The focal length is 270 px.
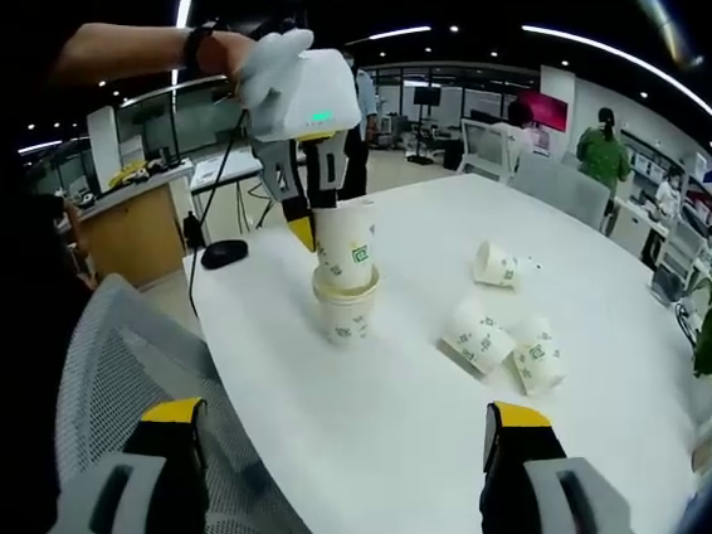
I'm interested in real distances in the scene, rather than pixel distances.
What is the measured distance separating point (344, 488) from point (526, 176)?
118.1 cm

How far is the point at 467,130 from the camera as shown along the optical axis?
1.692m

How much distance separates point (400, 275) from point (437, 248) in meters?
0.130

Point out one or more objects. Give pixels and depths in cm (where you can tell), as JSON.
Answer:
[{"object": "chair", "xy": [106, 369]}, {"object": "standing cup", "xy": [345, 314], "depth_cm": 27.7}, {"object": "black mouse", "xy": [223, 255], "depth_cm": 46.0}]

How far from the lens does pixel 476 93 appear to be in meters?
3.746

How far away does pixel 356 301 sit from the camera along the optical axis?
268 millimetres

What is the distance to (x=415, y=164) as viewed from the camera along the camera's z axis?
12.805 ft

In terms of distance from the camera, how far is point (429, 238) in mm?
559

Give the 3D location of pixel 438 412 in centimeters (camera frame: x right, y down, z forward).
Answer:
(9.1, 15.7, 24.6)

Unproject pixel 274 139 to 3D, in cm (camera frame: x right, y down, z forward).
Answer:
(-5.0, -8.1, 14.7)

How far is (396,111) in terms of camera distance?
481.2 cm

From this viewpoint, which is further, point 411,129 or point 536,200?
point 411,129

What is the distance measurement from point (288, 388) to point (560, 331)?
42.1 centimetres

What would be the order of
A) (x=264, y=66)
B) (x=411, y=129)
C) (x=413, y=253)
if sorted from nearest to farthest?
(x=264, y=66), (x=413, y=253), (x=411, y=129)

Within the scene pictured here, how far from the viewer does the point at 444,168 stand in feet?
12.391

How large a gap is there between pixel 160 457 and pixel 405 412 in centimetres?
25.1

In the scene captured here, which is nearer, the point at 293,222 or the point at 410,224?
the point at 293,222

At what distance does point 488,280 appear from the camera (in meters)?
0.407
